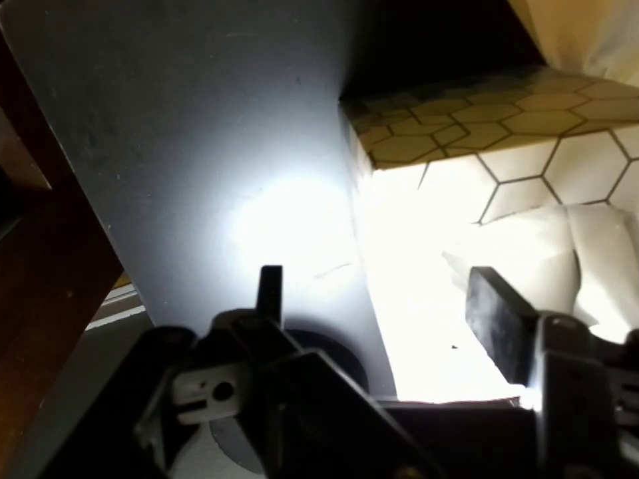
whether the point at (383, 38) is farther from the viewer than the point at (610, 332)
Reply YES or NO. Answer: YES.
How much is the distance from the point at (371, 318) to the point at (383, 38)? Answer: Roughly 18.5 cm.
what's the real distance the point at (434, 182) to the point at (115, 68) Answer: Roughly 20.2 cm.
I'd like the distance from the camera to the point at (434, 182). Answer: Roughly 16.8 cm.
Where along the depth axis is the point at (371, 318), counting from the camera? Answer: Roughly 35.1 cm.
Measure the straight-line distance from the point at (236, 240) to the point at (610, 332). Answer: Roughly 21.3 cm.
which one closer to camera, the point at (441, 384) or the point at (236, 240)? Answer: The point at (441, 384).
